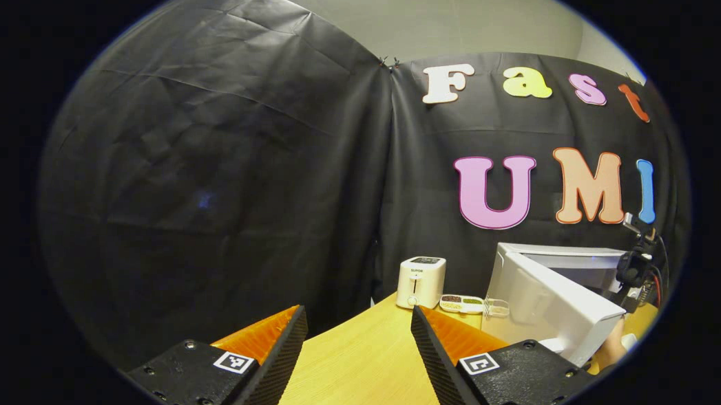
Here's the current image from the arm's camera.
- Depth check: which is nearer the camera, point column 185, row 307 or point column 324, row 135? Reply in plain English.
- Pretty sure it's point column 185, row 307.
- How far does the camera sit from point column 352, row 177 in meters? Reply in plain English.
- The depth is 0.768 m.
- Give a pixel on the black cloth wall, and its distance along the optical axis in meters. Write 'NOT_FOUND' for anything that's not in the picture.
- column 215, row 166, 0.395 m
